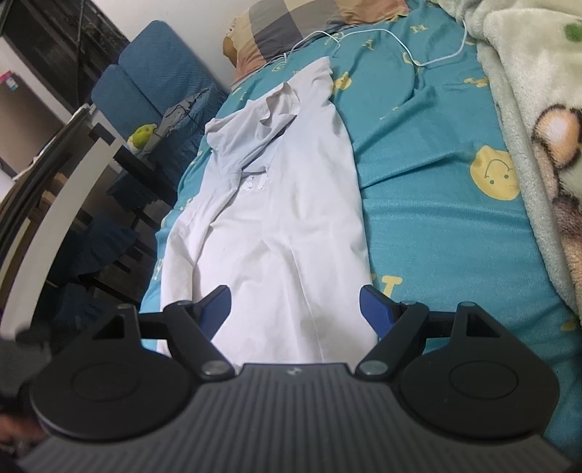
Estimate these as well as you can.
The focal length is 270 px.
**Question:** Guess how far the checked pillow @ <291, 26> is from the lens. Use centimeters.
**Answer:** 78.6 cm.

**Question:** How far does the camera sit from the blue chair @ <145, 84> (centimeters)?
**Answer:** 115.8 cm.

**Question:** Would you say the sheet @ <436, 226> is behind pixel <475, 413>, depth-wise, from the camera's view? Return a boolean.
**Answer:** True

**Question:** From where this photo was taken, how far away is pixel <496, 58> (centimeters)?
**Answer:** 19.1 cm.

